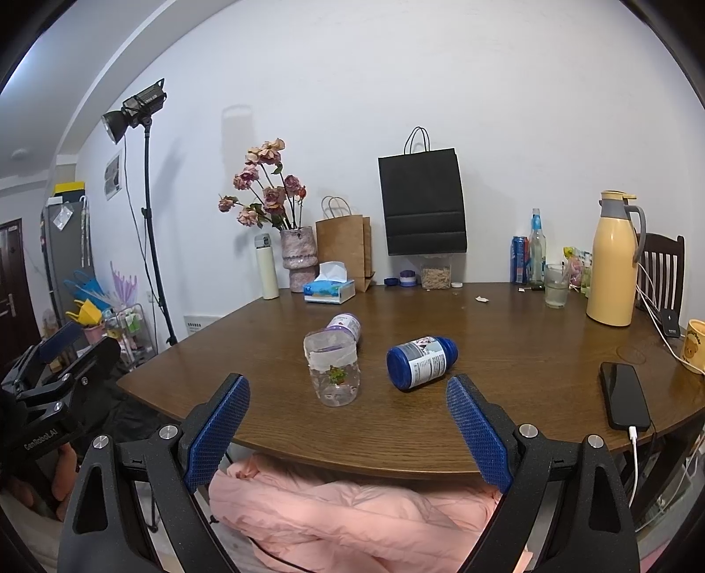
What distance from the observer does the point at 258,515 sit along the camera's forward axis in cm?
24.0

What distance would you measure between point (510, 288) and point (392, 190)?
0.493 metres

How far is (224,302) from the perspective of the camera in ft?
4.179

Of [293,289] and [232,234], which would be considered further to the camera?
[232,234]

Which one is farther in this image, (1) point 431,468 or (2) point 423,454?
(2) point 423,454

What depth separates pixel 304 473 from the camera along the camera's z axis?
0.388 meters

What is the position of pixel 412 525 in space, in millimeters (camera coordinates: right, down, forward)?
(64, 225, 194)

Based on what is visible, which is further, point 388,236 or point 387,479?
point 388,236

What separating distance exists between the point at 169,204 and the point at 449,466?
164.7 centimetres

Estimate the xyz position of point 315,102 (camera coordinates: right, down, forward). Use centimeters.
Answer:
(-12.9, -76.7, 85.2)

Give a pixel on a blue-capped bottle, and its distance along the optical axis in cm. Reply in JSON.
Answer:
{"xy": [420, 361], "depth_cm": 34.2}

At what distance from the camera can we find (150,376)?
0.438 metres

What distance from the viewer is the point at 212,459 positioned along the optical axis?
0.227 feet

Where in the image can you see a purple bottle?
(347, 325)

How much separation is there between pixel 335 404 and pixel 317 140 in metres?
0.935

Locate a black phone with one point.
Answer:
[623, 401]

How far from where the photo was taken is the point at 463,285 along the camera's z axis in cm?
85.9

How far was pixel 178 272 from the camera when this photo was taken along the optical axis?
1328mm

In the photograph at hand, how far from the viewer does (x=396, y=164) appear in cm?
75.6

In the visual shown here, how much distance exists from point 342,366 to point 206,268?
3.935ft
